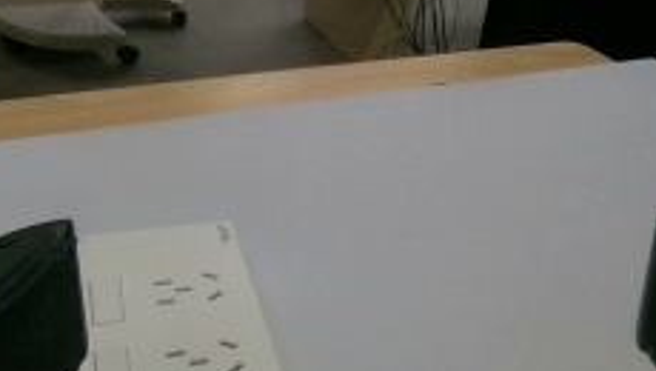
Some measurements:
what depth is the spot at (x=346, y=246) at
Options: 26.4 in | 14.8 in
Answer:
14.8 in
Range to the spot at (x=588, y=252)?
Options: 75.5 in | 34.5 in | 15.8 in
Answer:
15.8 in
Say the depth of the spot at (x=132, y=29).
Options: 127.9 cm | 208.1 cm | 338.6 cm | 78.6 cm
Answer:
208.1 cm
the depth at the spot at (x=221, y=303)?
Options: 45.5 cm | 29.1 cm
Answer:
29.1 cm
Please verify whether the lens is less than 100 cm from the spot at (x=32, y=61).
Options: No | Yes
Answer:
No
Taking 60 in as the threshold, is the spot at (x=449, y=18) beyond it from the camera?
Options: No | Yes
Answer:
Yes
